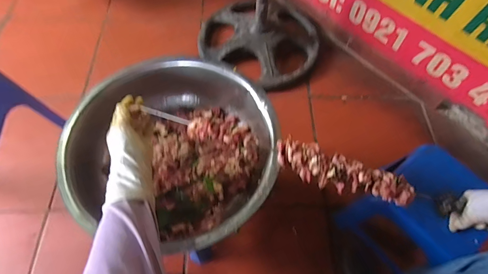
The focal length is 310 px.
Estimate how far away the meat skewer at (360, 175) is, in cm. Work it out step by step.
Endpoints: (277, 144), (462, 211)
Physical span ≈ 36.4 cm
Span in pixels = √((462 − 277)² + (211 − 144)²) = 197 px
Distance = focal length × physical span / span in pixels = 310 × 36.4 / 197 = 57.3 cm
